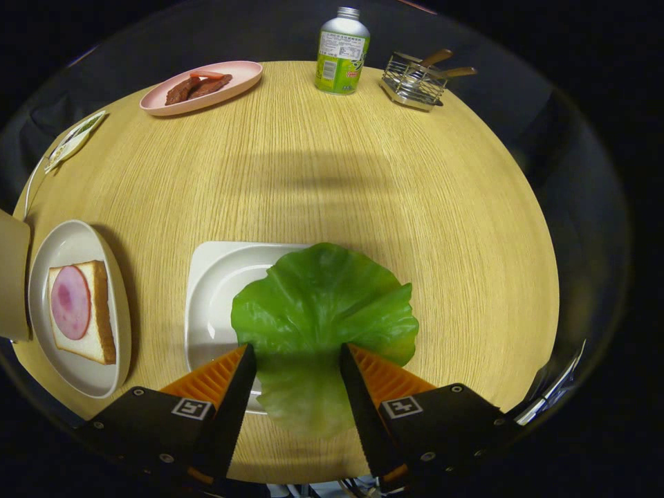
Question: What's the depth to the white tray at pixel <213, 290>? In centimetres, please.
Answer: 15.0

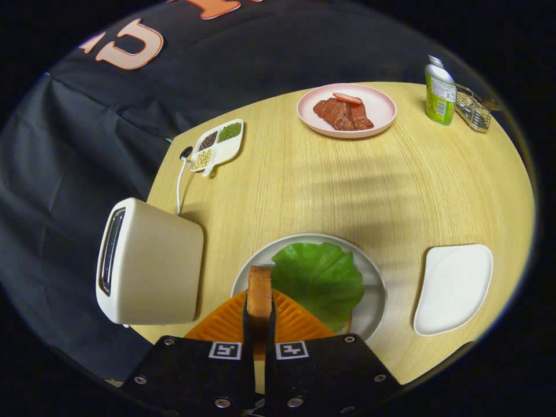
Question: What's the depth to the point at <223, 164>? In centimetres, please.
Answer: 42.4

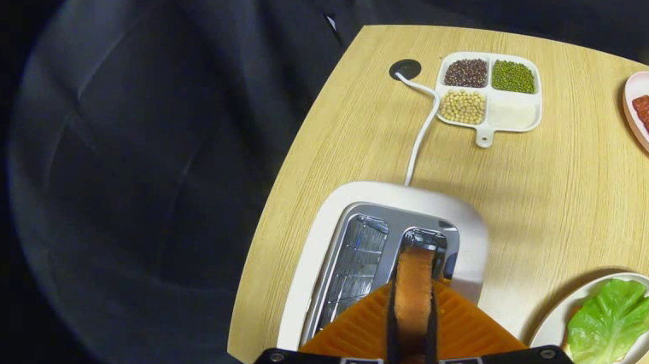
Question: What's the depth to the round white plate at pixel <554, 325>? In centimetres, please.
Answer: 19.6

